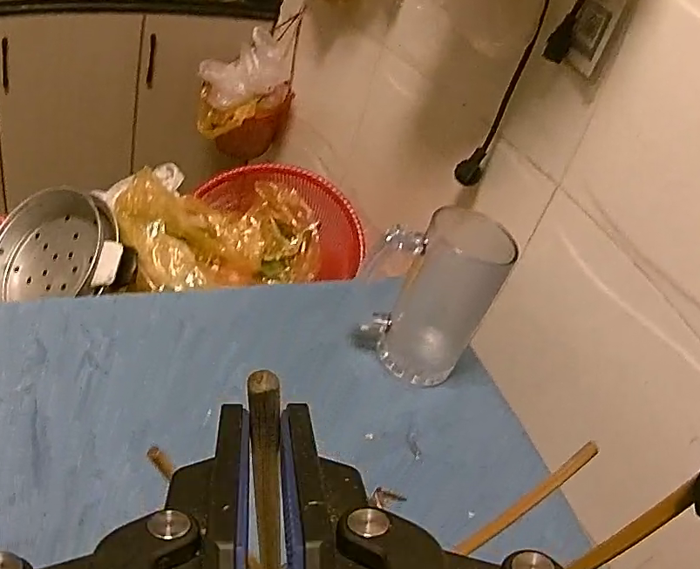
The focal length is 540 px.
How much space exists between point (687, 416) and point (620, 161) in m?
0.26

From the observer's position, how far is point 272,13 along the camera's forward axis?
1212 mm

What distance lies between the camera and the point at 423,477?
41.6cm

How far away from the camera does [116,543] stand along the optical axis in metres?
0.07

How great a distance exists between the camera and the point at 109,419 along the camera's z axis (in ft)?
1.19

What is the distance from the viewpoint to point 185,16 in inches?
44.33

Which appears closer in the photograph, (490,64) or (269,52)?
(490,64)

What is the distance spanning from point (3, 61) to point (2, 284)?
2.179ft

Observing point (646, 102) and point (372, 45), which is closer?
point (646, 102)

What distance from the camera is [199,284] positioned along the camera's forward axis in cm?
75.3

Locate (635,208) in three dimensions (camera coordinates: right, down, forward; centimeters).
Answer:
(29.5, -7.5, 48.8)

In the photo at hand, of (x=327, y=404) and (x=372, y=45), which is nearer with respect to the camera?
(x=327, y=404)

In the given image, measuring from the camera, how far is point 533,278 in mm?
624

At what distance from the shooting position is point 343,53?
38.33 inches

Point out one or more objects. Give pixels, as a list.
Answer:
- glass mug [445, 308]

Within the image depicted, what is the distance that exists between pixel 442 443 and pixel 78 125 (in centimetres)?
120.1

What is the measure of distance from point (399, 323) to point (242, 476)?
389mm

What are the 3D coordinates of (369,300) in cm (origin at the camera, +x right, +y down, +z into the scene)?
(2.0, 1.6, 56.2)
